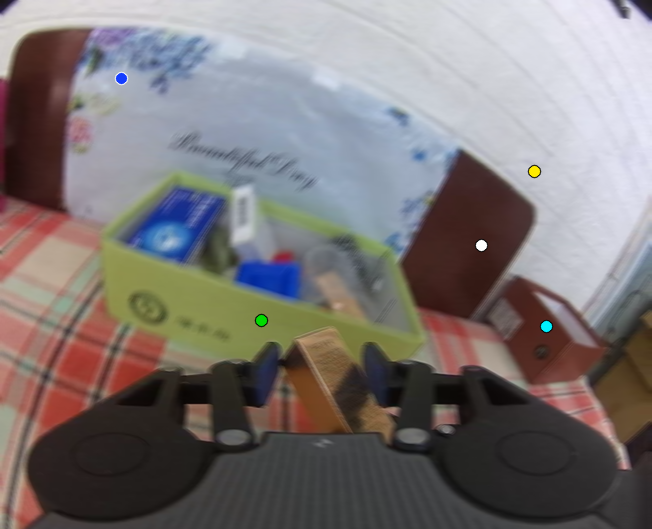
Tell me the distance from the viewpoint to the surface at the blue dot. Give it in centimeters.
22.7 cm.
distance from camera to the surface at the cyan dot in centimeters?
40.2 cm.
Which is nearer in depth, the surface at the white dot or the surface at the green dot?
The surface at the green dot.
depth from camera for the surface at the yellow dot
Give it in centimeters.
38.0 cm.
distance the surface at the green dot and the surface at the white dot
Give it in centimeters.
36.5 cm.
